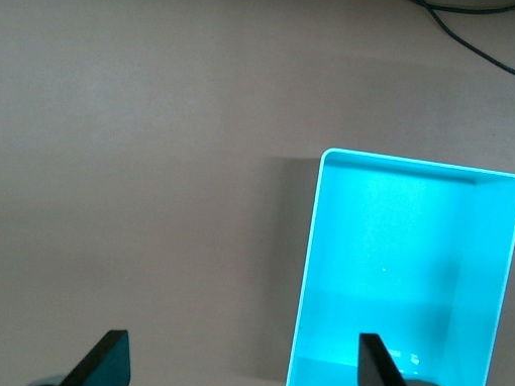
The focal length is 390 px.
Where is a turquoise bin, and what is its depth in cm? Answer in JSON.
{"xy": [413, 236], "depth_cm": 54.7}
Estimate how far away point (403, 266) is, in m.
0.551
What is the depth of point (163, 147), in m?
0.550
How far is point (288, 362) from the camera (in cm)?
57.1
